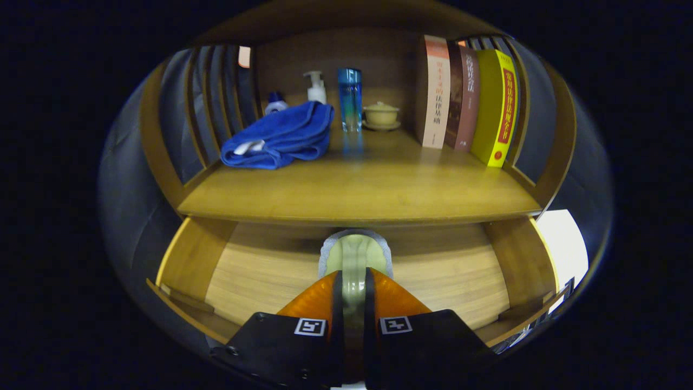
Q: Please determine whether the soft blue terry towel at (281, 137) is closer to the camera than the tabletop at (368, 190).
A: no
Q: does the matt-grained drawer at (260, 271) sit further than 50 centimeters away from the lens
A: no
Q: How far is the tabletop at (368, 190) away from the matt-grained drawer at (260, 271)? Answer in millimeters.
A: I'd say 229 millimeters.
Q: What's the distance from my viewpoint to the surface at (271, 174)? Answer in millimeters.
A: Approximately 242 millimeters.
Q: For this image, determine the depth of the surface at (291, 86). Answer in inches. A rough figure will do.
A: 14 inches from the camera.
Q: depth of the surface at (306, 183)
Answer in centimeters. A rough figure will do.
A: Estimated at 22 centimeters.
